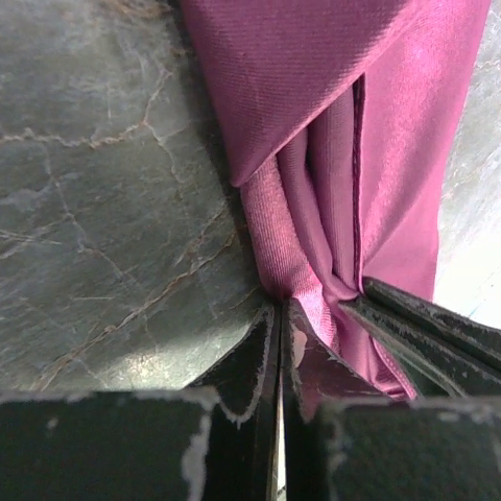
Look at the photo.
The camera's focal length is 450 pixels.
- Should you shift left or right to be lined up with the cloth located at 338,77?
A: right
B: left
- A: right
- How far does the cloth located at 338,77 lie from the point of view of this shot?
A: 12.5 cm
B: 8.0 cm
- B: 8.0 cm
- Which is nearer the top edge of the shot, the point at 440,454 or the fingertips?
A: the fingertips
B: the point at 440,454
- A: the fingertips
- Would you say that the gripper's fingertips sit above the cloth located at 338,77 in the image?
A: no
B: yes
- A: no
